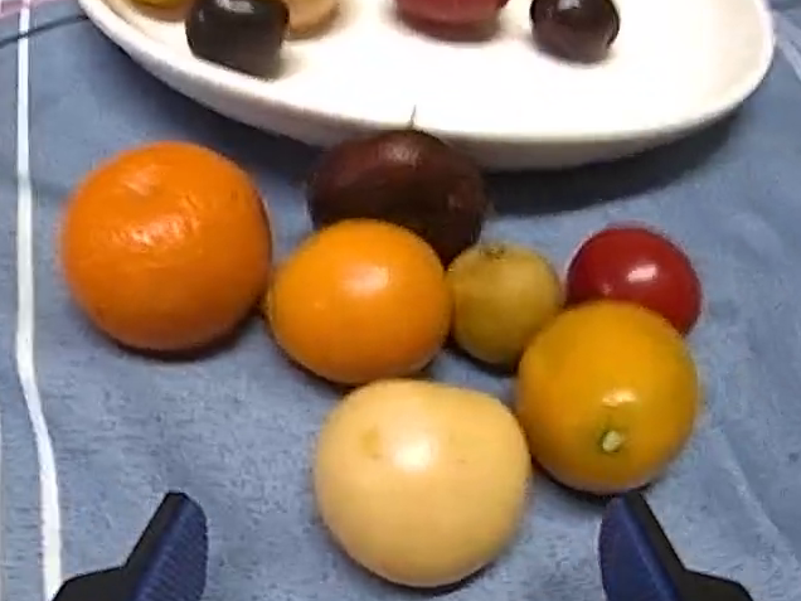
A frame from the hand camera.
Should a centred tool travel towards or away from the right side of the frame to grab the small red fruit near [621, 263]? towards
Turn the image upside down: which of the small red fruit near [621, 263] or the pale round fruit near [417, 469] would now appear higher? the pale round fruit
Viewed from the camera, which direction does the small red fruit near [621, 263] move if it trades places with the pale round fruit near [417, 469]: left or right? left
